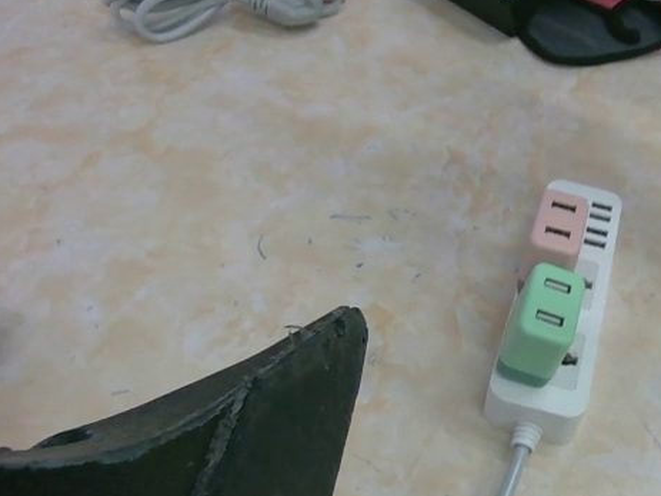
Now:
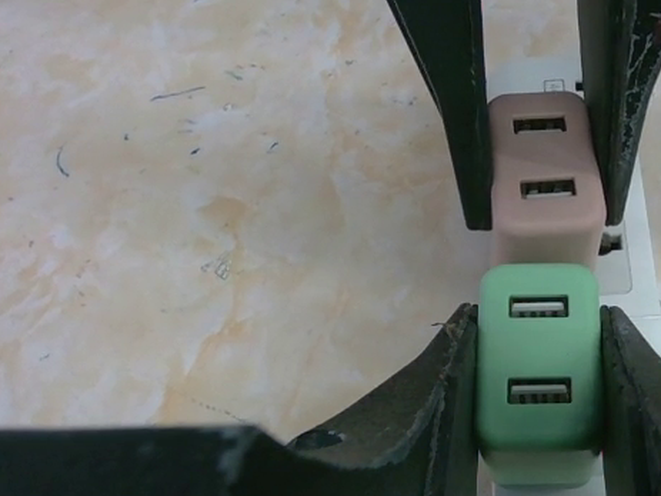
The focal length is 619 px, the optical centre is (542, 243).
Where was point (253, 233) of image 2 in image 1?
[397, 337]
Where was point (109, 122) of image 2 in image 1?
[298, 225]
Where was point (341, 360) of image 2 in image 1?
[451, 444]
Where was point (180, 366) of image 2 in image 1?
hidden
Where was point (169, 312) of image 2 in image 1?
hidden
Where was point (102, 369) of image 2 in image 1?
hidden
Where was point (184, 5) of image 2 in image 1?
[360, 149]
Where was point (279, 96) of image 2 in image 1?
[423, 240]
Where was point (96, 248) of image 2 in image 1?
[283, 319]
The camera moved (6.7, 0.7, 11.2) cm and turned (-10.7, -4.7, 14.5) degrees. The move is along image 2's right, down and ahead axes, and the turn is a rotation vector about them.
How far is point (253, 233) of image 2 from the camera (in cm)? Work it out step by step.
Same point in image 1: (397, 337)
Lens distortion: small
With the camera's turn undone = (397, 337) rotated by (10.7, 4.7, -14.5) degrees = (464, 247)
Disparity in x = 464 - 253 = 211 px
Pixels from centre = 464 - 542 = -78 px
Depth = (focal length * move right - pixels from centre * move ahead) / disparity = (619 * 6.7 - (-78) * 11.2) / 211 = (4147.3 - (-873.6)) / 211 = 5020.9 / 211 = 23.8 cm
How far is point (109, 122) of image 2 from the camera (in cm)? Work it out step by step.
Same point in image 1: (298, 225)
Lens distortion: too large to triangulate
Estimated depth ~ 27.3 cm
